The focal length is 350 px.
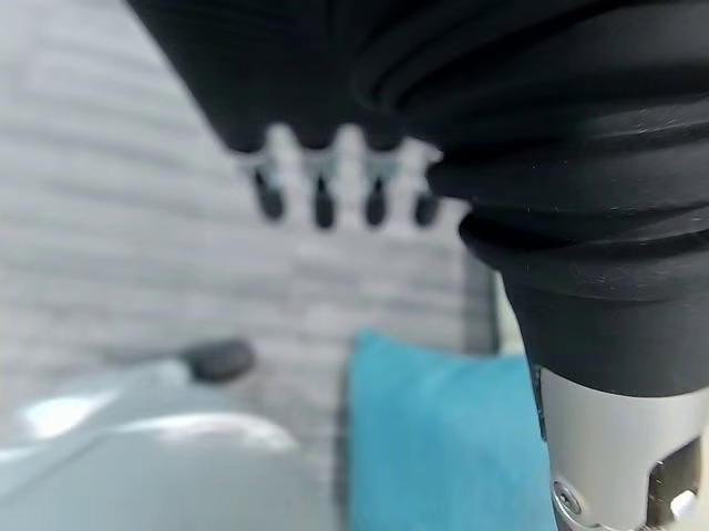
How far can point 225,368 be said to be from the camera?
531 millimetres

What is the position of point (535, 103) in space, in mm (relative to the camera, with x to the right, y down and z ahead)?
(31, -32, 62)

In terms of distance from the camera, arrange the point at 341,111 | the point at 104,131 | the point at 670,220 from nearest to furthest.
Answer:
the point at 670,220
the point at 341,111
the point at 104,131

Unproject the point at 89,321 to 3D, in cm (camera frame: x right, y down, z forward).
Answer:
(-38.8, 5.1, 49.5)

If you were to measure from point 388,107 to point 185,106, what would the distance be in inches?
25.35

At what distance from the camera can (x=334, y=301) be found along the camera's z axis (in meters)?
0.596

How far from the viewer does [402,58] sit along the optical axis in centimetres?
6.5

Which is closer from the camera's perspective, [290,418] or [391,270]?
[290,418]

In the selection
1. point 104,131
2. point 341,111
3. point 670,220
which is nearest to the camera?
point 670,220

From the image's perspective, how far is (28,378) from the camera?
0.464m

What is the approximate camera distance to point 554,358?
9.9 cm

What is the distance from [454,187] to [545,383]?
0.072 m

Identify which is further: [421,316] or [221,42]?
[421,316]

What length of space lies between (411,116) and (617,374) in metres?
0.082

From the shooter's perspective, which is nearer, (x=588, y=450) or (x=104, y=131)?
(x=588, y=450)

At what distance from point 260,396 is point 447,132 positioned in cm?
53.7

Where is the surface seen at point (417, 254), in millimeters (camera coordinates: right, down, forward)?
(105, -58, 659)

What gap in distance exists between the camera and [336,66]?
0.076 m

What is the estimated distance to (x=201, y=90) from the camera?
84 millimetres

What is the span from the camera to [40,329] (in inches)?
18.81

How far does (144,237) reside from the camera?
1.746 ft

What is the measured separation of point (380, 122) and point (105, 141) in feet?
2.040

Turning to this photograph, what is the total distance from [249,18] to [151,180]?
1.927 ft
